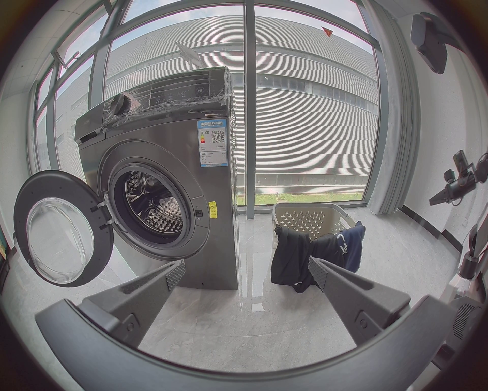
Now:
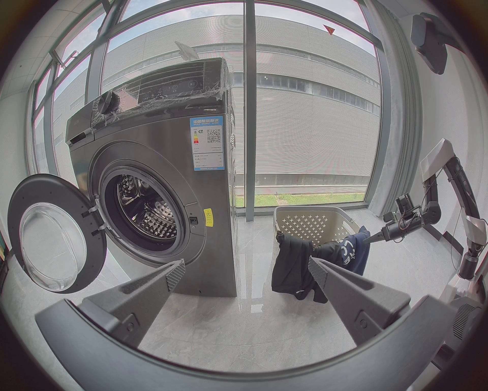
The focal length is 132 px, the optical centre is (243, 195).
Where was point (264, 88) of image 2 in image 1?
[264, 88]
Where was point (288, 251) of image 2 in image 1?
[286, 242]
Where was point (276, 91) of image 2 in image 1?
[276, 91]
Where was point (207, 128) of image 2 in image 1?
[213, 130]
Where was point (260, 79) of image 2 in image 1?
[260, 79]
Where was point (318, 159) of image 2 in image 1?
[316, 158]
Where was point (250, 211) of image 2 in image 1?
[251, 209]
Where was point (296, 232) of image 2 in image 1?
[294, 227]
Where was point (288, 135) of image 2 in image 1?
[287, 135]
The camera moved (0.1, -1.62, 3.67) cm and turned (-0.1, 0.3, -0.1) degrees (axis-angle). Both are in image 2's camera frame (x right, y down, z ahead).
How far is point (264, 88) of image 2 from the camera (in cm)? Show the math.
Match in image 1: (264, 88)
Lens distortion: too large to triangulate
Depth by eye ≈ 80.0 cm
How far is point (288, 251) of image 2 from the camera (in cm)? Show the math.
Match in image 1: (286, 242)
Lens distortion: small
Corrected for the turn = (286, 242) rotated by (0.1, -0.3, 0.1) degrees = (285, 242)
Parallax in y = 242 - 251 = -9 px, too small to triangulate
Depth by eye ≈ 40.4 cm
